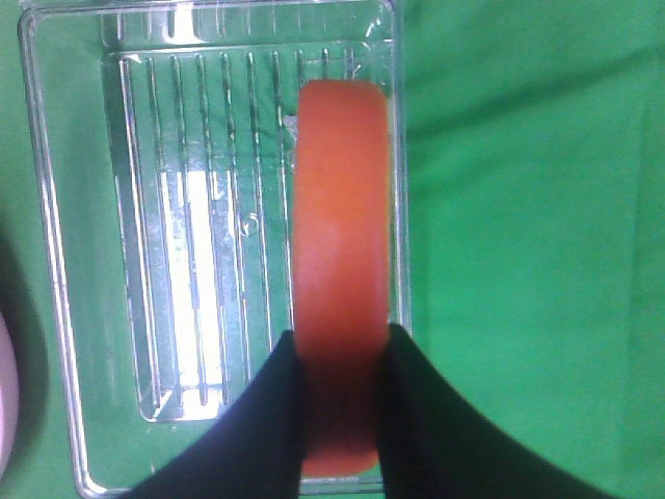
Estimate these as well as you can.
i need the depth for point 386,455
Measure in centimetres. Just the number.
10.2

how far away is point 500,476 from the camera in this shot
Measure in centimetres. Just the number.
6.4

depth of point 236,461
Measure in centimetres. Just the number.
6.9

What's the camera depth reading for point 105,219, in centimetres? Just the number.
23.9

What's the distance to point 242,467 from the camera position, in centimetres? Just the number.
6.8

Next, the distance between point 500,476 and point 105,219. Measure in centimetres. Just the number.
21.8

